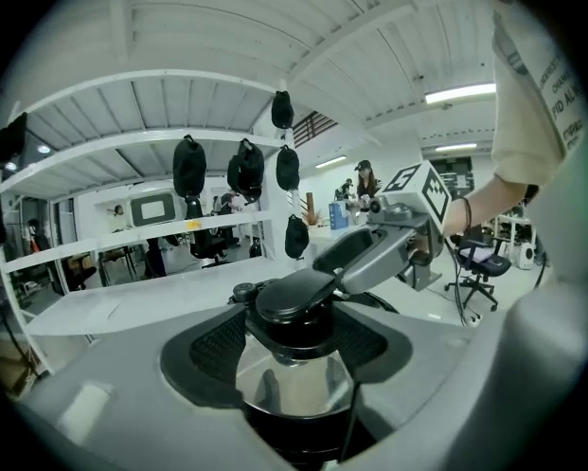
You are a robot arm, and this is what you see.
### How far does the surface at (303, 225) lie from the point of view of this shot? Answer in cm. Leave out the unit.
82

### Which one is more in the foreground, the surface at (347, 153) or the surface at (387, 254)?
surface at (387, 254)

### For this image, determine the depth of the surface at (319, 163). Answer in cm. Leave out the unit.
491

